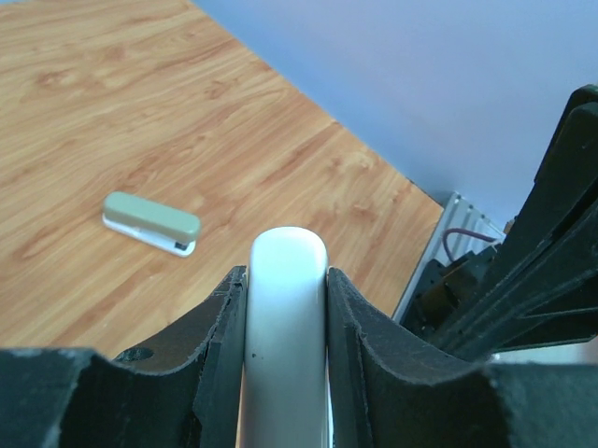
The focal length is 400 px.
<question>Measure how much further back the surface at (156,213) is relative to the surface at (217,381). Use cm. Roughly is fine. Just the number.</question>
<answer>35</answer>
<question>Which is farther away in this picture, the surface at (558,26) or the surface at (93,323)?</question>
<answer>surface at (558,26)</answer>
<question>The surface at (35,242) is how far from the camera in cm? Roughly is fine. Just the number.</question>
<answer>40</answer>
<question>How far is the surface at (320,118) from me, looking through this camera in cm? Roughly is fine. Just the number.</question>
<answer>75</answer>
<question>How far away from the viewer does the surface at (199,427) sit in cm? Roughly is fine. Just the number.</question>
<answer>7</answer>
